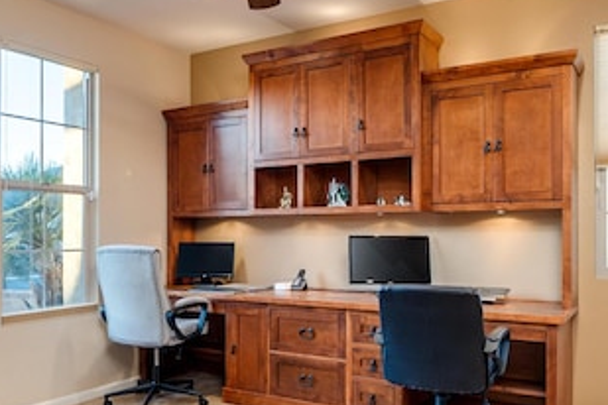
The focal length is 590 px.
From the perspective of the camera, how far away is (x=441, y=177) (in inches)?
148

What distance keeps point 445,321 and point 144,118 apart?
317 cm

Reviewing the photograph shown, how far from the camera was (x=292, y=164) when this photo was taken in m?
4.28

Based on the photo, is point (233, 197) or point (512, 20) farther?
point (233, 197)

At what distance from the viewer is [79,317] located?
14.1 ft

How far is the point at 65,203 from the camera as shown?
430 centimetres

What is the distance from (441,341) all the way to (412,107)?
1636mm

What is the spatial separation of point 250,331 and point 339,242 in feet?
3.18

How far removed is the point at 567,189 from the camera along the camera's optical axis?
336cm

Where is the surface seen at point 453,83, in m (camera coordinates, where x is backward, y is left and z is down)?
(-3.75, -0.94, -0.74)

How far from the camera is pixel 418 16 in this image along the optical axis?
4.18 metres

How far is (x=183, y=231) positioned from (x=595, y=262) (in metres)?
3.25

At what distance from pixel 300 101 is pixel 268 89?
30cm

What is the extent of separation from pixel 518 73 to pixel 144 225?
3.03 m

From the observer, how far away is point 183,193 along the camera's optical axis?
500 centimetres

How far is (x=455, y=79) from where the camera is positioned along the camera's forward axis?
12.3 feet

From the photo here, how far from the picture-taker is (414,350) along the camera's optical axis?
2.84m

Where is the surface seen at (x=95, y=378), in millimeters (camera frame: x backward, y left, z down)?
(-4363, 1549, 1317)

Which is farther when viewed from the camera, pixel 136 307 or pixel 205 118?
pixel 205 118

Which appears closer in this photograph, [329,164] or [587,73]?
[587,73]

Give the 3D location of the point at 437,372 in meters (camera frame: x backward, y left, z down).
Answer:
(-2.79, -0.64, 0.82)
